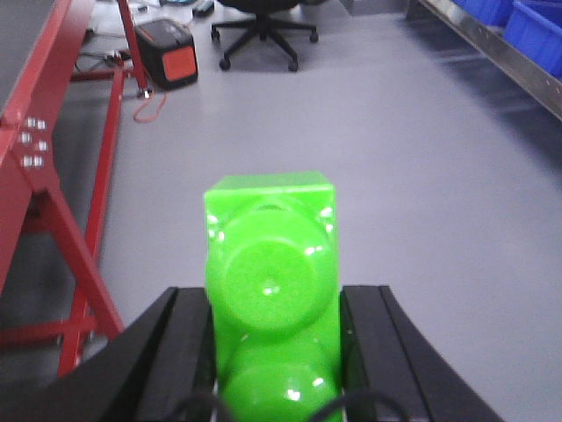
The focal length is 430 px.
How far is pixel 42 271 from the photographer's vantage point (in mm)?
1424

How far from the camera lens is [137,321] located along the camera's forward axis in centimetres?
10.3

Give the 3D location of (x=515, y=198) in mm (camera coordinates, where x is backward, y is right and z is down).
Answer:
(-1663, 930, 20)

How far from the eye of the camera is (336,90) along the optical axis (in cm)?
220.7

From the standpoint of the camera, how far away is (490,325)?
129.5 centimetres

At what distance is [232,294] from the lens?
97 millimetres

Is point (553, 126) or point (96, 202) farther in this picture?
point (553, 126)

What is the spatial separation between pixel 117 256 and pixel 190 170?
1.548 ft

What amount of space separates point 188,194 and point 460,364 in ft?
3.491

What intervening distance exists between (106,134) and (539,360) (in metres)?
1.632

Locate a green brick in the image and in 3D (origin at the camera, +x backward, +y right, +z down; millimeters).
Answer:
(270, 264), at (-95, 0, 16)

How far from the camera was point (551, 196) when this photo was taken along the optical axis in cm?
167.1

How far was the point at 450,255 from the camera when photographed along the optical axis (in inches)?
58.04

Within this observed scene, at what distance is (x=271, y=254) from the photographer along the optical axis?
9.5 centimetres

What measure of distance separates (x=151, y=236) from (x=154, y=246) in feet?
0.167

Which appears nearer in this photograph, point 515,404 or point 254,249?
point 254,249

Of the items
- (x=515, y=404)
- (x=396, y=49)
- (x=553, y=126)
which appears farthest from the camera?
(x=396, y=49)

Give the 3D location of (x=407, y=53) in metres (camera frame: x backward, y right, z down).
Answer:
(-2.481, 0.780, -0.790)
